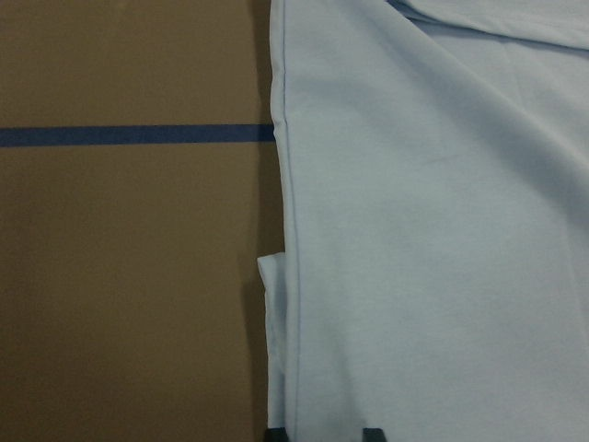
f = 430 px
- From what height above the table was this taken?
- 181 mm.
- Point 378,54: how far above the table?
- 0 mm.
